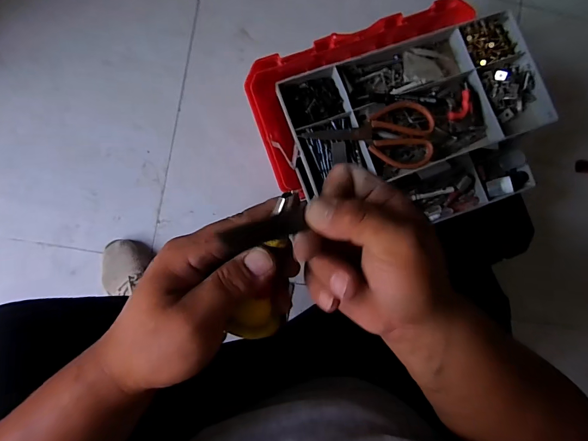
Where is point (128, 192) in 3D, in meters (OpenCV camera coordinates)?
(-0.372, -0.063, 0.804)

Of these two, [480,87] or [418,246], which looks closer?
[418,246]

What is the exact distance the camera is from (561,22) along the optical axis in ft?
3.564

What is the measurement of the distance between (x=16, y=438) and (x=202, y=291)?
14.7 centimetres

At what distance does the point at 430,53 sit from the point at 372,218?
497 millimetres

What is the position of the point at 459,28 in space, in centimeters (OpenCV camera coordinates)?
(26.7, -31.0, 57.6)

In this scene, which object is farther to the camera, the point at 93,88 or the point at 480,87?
the point at 93,88

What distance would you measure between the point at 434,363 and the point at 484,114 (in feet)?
1.553

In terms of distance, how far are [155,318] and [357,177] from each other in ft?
0.524

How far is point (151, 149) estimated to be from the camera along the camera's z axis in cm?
82.0

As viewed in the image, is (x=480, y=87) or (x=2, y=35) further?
(x=2, y=35)

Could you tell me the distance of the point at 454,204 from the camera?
0.685m

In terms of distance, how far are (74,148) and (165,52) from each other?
302 mm

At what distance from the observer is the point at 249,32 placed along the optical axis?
2.676 ft

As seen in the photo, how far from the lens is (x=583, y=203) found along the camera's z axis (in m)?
1.050

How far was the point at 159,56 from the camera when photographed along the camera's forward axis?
2.723 feet

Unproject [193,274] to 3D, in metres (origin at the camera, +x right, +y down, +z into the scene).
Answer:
(-0.063, 0.034, 0.224)

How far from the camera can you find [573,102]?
111.8 centimetres

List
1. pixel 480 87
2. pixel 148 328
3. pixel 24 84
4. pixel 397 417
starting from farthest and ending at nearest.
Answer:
pixel 24 84, pixel 480 87, pixel 397 417, pixel 148 328

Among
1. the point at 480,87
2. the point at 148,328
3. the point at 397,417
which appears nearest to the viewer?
the point at 148,328

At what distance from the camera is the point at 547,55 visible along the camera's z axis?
1.142m

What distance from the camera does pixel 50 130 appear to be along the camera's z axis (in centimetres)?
80.2

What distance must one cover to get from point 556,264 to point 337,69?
3.675 feet
